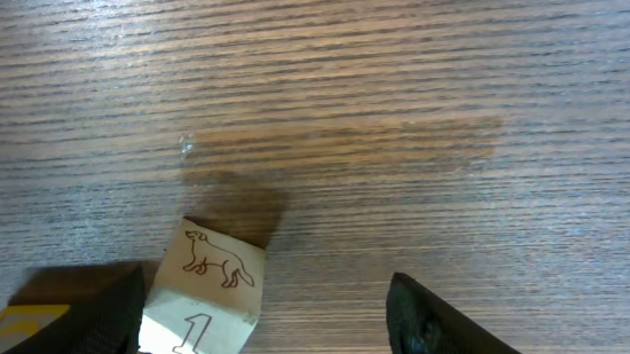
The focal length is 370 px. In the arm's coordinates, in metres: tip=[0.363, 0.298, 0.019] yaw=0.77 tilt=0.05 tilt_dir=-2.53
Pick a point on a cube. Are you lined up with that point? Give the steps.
Cube: pixel (204, 298)
Where the gripper would land: (270, 223)
Error right in the image ≈ -0.016 m
Error up in the image ≈ -0.008 m
Image right, in the arm's axes = (cos(yaw), sin(yaw)) = (cos(0.77), sin(0.77)) = (0.718, 0.696)
Image up, in the arm's axes = (-sin(yaw), cos(yaw)) = (-0.696, 0.718)
Move = error right × image right + error up × image up = -0.016 × (0.718, 0.696) + (-0.008) × (-0.696, 0.718) = (-0.006, -0.017) m
New position = tip + move = (0.363, 0.298) + (-0.006, -0.017) = (0.357, 0.281) m
Distance to move = √((-0.006)² + (-0.017)²) = 0.018 m
Lined up (within 0.02 m)? 0.018 < 0.02, so yes
